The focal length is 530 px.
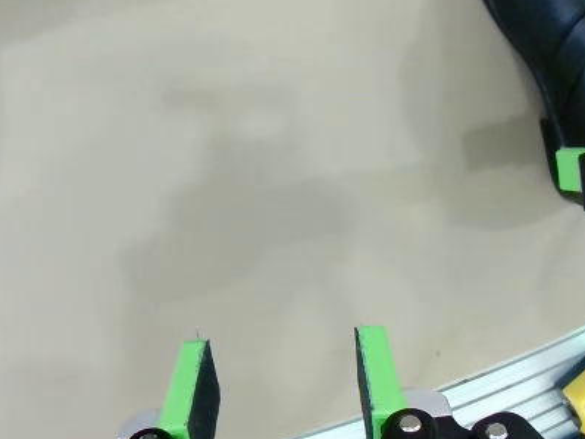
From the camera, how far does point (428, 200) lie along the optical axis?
0.37m

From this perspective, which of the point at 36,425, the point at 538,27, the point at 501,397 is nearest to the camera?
the point at 538,27

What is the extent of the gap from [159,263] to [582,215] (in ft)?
1.09

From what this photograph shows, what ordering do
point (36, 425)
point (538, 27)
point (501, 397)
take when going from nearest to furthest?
point (538, 27), point (36, 425), point (501, 397)

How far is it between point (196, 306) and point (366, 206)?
13.4 centimetres

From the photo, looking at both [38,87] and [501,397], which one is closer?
[38,87]

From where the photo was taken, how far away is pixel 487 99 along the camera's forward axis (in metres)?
0.36

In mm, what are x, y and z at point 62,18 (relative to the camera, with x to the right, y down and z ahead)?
(-149, -131, 309)

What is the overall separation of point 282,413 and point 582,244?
277 mm

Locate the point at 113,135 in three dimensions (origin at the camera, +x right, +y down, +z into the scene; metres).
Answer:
(-0.115, -0.054, 0.327)

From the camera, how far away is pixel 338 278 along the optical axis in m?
0.37

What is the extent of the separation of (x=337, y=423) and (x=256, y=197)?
0.18 m

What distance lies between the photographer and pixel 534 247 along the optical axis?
39.0 centimetres

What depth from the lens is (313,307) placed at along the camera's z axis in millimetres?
367

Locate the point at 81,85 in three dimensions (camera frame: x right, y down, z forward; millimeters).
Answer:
(-136, -86, 318)

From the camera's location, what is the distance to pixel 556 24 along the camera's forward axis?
0.982ft

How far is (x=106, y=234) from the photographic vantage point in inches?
13.24

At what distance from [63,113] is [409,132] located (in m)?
0.23

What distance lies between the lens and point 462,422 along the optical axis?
565 millimetres

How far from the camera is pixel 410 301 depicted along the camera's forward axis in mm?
379

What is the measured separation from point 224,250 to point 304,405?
0.13 metres

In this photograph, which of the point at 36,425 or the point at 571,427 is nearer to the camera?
the point at 36,425

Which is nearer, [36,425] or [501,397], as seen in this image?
[36,425]
